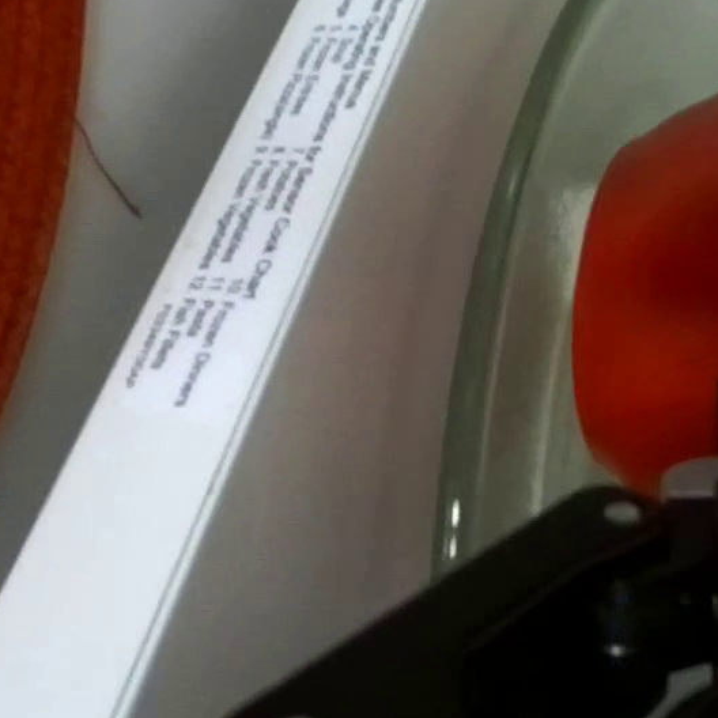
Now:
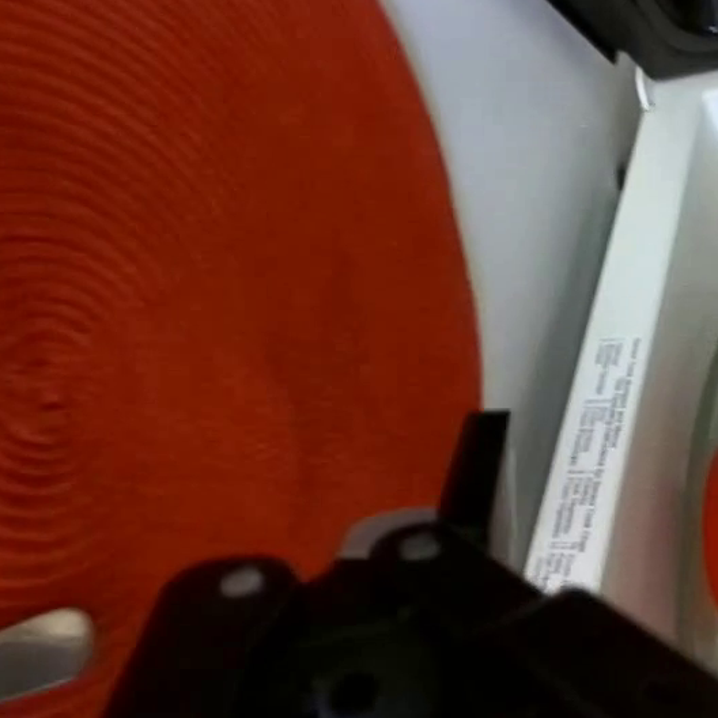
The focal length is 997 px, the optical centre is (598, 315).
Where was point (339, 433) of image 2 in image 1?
out of view
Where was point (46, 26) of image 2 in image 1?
out of view
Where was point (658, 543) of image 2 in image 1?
[428, 306]
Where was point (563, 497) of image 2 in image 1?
[237, 194]
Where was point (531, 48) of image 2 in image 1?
out of view
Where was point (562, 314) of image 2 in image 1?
out of view
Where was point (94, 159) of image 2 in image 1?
out of view
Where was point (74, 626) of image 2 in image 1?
out of view
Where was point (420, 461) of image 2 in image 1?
out of view
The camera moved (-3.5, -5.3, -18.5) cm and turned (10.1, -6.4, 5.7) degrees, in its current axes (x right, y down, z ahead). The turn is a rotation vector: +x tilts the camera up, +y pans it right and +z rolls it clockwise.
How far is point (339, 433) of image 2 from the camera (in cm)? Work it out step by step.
Match in image 1: out of view, so can't triangulate
Depth ≈ 31.6 cm
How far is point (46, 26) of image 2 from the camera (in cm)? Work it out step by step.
Match in image 1: out of view, so can't triangulate
Depth ≈ 23.4 cm
